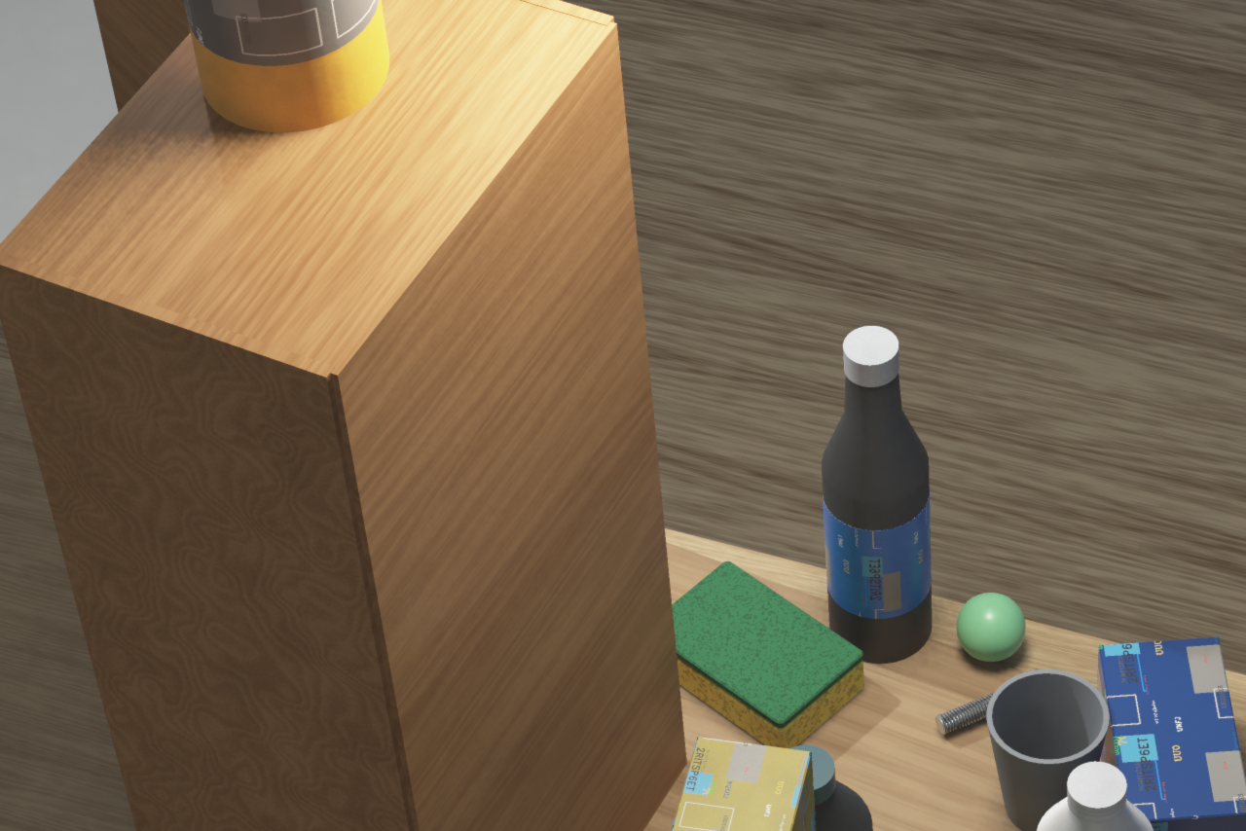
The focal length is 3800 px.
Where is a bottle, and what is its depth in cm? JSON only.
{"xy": [877, 509], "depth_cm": 210.4}
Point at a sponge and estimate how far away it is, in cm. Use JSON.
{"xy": [761, 658], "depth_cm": 216.7}
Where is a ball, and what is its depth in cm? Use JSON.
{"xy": [990, 627], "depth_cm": 216.6}
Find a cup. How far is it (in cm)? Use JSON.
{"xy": [1043, 739], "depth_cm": 211.6}
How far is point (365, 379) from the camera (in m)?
1.643
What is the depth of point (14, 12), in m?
3.366
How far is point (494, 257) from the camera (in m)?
1.722
